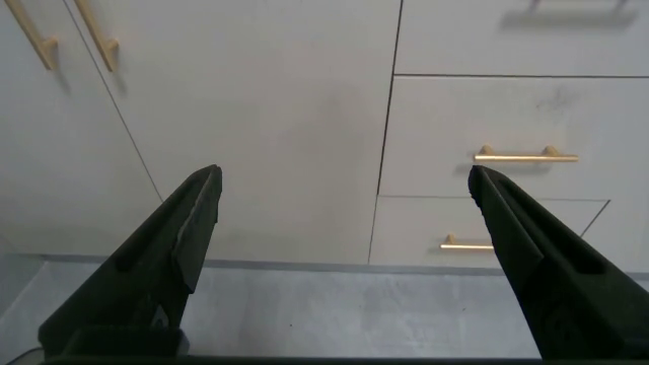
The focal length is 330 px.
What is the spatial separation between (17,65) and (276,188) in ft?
1.249

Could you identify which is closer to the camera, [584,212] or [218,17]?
[218,17]

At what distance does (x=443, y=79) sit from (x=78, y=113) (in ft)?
1.671

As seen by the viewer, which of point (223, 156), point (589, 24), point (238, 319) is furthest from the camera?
point (238, 319)

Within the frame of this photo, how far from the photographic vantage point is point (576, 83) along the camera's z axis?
1.349ft

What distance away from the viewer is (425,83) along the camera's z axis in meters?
0.414

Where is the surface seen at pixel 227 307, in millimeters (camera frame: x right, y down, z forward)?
(-218, 283, 742)

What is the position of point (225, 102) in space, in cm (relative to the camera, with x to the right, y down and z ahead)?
(-13.4, -10.7, 44.9)

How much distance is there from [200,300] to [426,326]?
19.86 inches

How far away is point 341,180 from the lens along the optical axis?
1.761 ft

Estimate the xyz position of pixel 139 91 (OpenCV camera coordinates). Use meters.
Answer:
(-0.250, -0.122, 0.445)

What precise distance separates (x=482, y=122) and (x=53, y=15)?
1.792 feet

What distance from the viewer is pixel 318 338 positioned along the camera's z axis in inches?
27.20

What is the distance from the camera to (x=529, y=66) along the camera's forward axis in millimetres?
397

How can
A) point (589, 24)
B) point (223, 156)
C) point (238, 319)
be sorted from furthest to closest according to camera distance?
point (238, 319), point (223, 156), point (589, 24)

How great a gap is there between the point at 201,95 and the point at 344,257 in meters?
0.421

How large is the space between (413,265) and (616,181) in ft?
1.206

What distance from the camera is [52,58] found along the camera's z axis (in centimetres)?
41.1

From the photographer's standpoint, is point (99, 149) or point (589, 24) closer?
point (589, 24)

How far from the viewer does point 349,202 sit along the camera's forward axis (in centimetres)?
57.0

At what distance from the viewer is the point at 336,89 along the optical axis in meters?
0.426

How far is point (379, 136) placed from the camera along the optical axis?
0.473 meters
